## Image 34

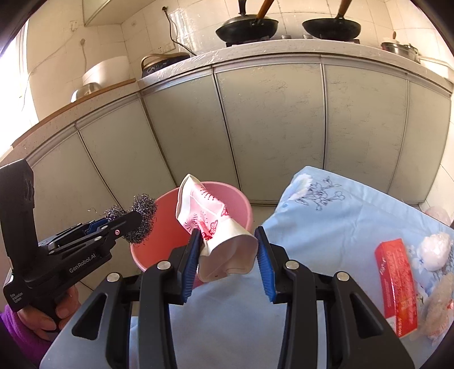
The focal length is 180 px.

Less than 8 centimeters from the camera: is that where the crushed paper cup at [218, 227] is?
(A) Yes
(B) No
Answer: B
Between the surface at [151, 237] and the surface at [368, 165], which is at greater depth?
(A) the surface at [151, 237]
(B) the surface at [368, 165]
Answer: B
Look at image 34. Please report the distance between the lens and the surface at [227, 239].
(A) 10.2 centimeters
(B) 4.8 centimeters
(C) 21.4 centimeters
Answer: A
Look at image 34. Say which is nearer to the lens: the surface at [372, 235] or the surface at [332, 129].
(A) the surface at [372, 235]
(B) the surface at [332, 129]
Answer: A
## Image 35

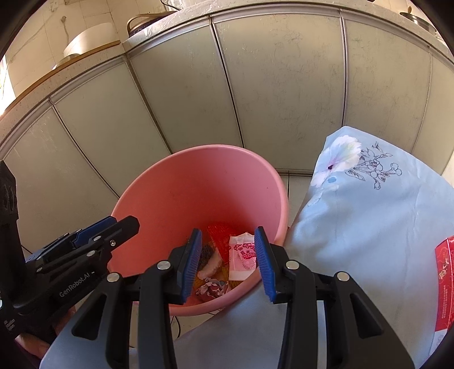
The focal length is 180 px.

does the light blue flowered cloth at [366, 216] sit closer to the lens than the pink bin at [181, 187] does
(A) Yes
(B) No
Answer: A
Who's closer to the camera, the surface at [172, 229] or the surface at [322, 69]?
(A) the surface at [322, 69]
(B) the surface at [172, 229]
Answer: B
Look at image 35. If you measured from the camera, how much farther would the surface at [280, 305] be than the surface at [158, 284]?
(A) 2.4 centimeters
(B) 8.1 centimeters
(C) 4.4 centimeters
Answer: C
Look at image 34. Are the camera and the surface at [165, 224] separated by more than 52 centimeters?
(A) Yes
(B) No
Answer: B
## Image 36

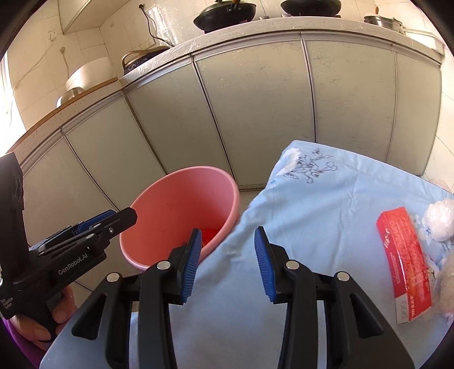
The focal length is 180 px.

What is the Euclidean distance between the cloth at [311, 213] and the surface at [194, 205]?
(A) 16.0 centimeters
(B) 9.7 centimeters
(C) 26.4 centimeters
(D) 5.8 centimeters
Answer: C
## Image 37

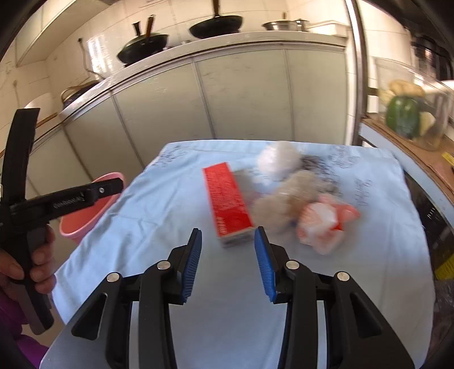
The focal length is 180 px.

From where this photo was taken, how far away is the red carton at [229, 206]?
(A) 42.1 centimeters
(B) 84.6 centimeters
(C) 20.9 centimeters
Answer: C
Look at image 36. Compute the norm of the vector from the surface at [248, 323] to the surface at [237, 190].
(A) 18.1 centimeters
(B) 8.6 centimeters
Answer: A
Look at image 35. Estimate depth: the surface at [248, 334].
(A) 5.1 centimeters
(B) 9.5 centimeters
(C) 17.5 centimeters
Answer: B
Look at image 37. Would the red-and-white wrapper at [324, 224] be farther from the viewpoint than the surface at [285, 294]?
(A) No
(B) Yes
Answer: B
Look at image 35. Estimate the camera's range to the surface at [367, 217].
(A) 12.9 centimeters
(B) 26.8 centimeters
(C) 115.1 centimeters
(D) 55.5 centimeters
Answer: A
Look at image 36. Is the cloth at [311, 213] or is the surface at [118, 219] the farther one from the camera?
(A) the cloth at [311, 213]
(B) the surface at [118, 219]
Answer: A
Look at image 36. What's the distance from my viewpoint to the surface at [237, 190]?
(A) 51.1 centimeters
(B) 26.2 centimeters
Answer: B
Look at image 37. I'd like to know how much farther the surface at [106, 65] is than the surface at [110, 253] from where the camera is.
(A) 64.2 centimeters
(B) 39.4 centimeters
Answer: A
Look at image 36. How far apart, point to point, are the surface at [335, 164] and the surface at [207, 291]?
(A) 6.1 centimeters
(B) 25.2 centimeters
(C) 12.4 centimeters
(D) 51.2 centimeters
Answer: B
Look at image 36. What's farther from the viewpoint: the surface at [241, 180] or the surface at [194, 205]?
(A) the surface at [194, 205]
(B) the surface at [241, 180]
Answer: B
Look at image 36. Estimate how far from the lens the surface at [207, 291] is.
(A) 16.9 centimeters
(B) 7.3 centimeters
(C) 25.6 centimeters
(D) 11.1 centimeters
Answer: A
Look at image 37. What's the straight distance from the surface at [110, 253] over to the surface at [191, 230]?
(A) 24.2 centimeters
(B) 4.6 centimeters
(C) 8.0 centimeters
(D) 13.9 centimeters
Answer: D
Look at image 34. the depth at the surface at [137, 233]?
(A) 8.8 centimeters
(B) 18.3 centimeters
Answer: B
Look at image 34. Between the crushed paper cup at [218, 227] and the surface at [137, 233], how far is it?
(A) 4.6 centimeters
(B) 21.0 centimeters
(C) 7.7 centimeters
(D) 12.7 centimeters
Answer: D
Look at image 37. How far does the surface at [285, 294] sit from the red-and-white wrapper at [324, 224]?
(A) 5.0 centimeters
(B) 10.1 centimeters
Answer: B
